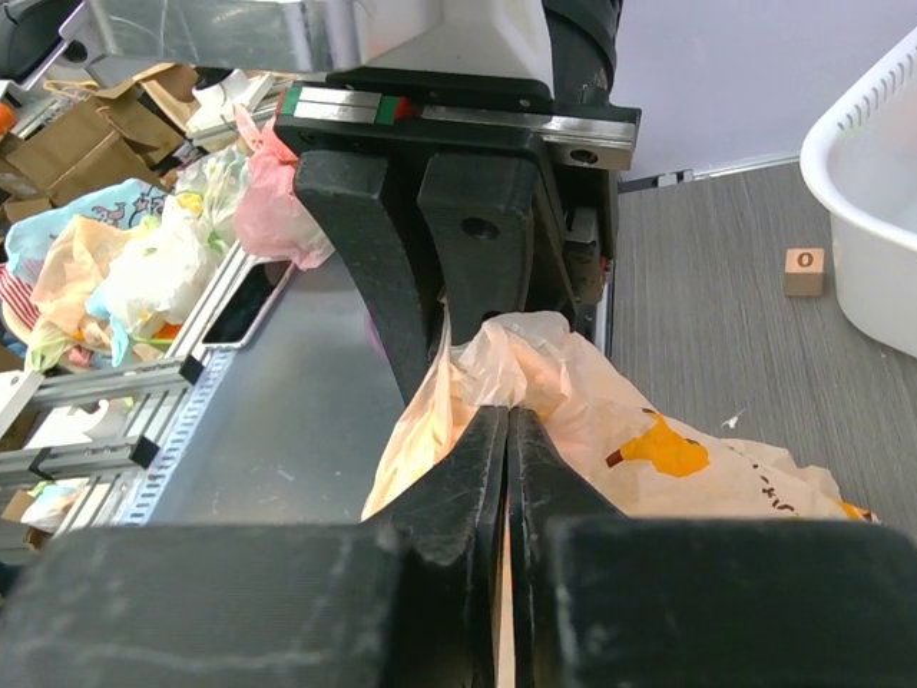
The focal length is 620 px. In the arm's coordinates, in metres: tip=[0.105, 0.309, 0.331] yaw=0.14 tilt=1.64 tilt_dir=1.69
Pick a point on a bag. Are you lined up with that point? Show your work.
Bag: pixel (542, 371)
Going straight down, the gripper lands at: (504, 415)
Gap right in the picture ≈ 0.011 m
Gap up in the picture ≈ 0.006 m
Picture right, in the arm's axes = (cos(yaw), sin(yaw)) = (cos(0.14), sin(0.14)) = (0.990, 0.140)
Picture up, in the arm's axes = (-sin(yaw), cos(yaw)) = (-0.140, 0.990)
Move = gap right × picture right + gap up × picture up = 0.011 × (0.990, 0.140) + 0.006 × (-0.140, 0.990) = (0.010, 0.007) m
New position = tip + move = (0.105, 0.309) + (0.010, 0.007) = (0.115, 0.316) m
Distance to move = √(0.010² + 0.007²) = 0.012 m
Lined up (within 0.02 m)? 0.012 < 0.02, so yes
